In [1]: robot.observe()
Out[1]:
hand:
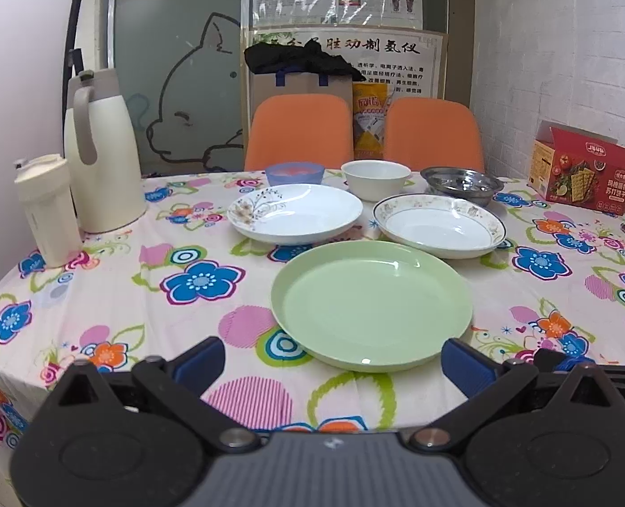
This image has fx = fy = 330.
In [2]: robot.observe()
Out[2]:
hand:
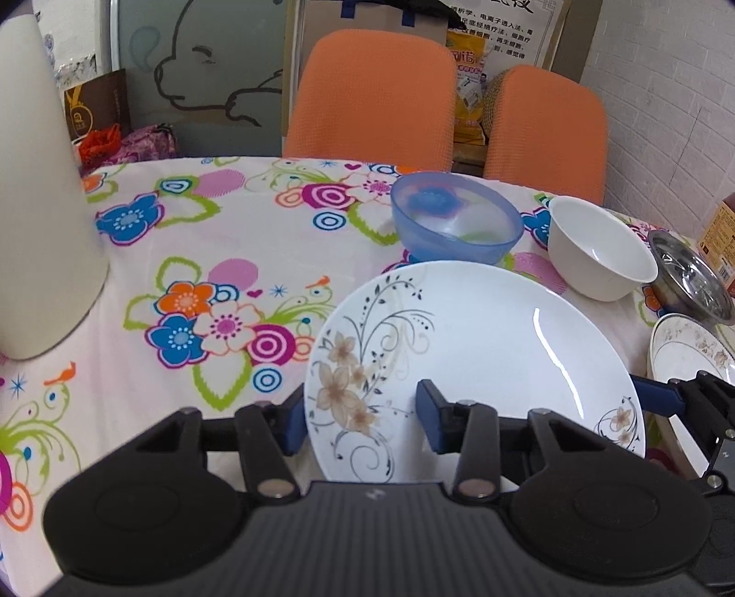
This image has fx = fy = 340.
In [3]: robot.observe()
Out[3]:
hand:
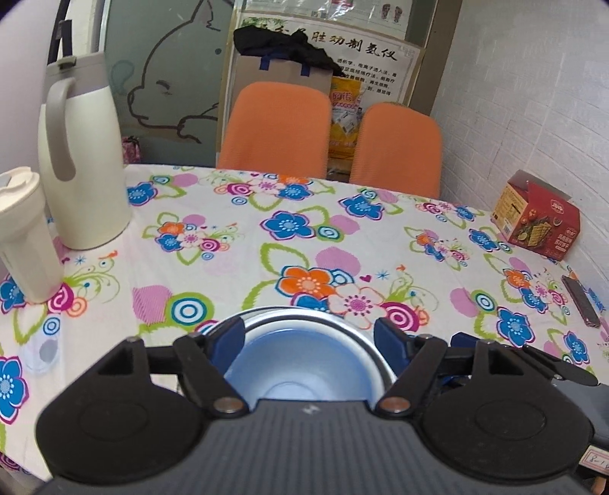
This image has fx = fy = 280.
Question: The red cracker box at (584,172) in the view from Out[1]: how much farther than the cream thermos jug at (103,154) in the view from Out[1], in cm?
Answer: 8.7 centimeters.

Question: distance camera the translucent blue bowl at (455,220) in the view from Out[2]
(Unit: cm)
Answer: 29.1 centimeters, roughly.

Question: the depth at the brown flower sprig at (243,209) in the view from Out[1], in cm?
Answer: It's about 47.6 centimeters away.

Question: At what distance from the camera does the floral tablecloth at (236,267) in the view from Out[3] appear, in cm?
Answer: About 35.1 centimeters from the camera.

